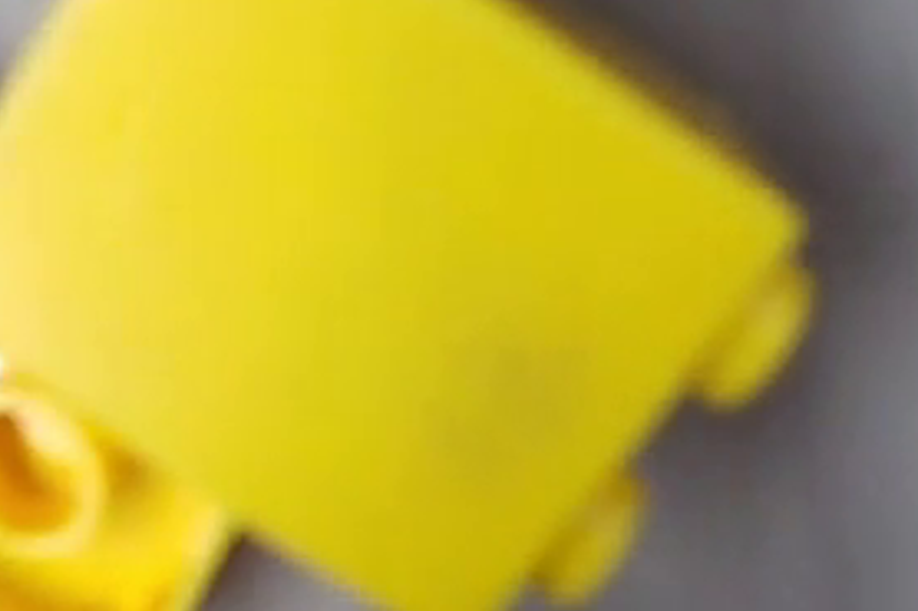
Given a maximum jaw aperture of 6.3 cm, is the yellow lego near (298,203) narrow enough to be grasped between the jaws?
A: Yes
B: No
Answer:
A
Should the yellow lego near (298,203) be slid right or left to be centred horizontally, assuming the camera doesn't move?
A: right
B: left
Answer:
A
